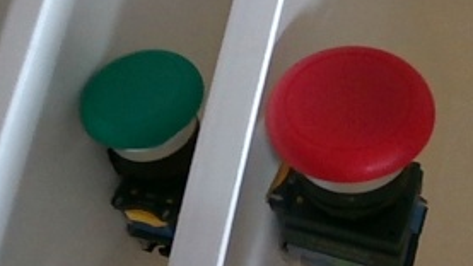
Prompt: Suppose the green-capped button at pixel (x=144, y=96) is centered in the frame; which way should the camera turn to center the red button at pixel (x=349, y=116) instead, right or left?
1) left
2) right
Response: 2

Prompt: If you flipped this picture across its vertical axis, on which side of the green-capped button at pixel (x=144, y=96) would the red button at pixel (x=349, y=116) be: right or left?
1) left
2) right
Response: 1

